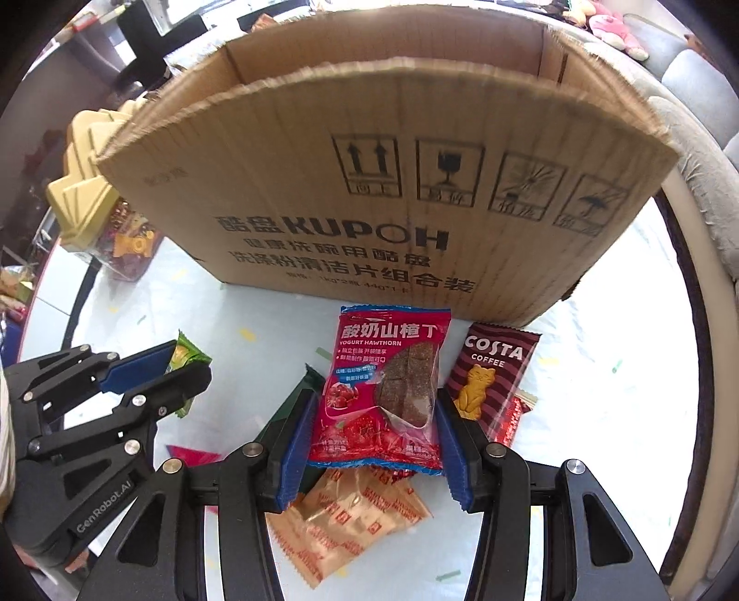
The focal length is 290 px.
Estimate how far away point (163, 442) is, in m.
0.168
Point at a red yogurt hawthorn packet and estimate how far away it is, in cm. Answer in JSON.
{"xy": [375, 409], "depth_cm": 10.2}
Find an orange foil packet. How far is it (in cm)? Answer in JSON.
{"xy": [352, 508], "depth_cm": 11.5}
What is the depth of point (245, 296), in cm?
20.3
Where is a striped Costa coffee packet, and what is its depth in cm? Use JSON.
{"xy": [493, 358], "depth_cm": 14.5}
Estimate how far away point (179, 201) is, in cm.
10.0
